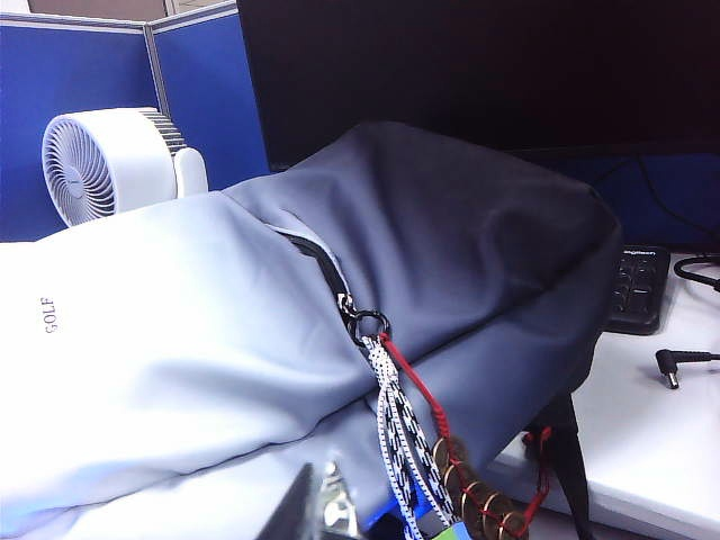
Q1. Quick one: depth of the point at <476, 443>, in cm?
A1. About 26.4 cm.

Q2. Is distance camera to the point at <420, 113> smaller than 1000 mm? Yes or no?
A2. Yes.

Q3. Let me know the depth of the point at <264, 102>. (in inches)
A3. About 28.2 in.

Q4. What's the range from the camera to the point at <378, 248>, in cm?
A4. About 32.5 cm.

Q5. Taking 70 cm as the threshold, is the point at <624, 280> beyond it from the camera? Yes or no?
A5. No.

